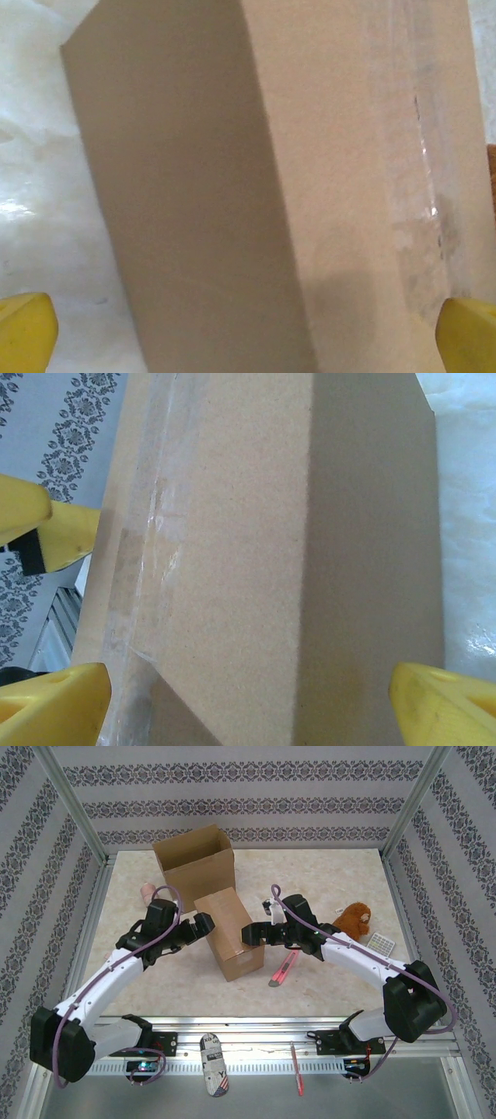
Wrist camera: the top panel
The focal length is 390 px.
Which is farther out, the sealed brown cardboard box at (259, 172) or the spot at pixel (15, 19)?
The spot at pixel (15, 19) is further.
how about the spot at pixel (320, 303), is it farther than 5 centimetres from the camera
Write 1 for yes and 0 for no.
1
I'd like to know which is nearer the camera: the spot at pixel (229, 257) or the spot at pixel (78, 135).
That's the spot at pixel (229, 257).
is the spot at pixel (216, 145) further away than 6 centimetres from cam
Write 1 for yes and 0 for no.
1
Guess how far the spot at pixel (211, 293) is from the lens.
Somewhere near 14.4 centimetres.
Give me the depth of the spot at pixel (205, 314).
15.4 centimetres.
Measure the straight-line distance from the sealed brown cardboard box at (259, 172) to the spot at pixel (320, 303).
~3.9 centimetres
